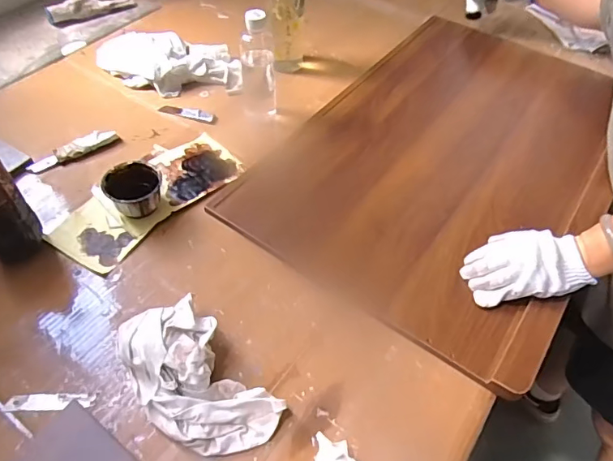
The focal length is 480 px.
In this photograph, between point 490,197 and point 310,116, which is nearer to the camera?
point 490,197

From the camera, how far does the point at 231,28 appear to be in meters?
1.110

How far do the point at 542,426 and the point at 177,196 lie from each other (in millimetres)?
1190

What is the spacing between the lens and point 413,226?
28.23 inches

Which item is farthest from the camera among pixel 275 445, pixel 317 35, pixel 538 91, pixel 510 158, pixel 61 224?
pixel 317 35

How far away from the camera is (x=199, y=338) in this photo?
1.802ft

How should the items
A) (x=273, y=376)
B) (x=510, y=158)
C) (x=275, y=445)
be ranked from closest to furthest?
(x=275, y=445), (x=273, y=376), (x=510, y=158)

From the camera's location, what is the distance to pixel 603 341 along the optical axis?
2.723ft

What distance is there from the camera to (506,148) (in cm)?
84.8

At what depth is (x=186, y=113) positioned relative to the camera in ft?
2.909

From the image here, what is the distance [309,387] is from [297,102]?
1.813 ft

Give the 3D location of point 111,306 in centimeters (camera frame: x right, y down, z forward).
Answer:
(-25.6, 9.9, 63.1)

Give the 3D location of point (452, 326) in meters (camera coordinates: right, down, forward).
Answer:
(0.185, 0.122, 0.612)

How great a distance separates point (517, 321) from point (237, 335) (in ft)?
1.169

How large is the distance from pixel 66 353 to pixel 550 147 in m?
0.819

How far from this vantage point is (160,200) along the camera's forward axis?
0.724 metres

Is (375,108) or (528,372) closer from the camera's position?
(528,372)

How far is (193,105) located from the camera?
0.908m

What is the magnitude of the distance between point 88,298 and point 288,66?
62.1cm

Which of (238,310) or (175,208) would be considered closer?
(238,310)

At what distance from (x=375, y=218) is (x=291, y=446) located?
337 millimetres

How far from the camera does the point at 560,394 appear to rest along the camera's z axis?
1.301 metres

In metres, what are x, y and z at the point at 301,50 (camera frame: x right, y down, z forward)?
(-0.011, -0.390, 1.045)
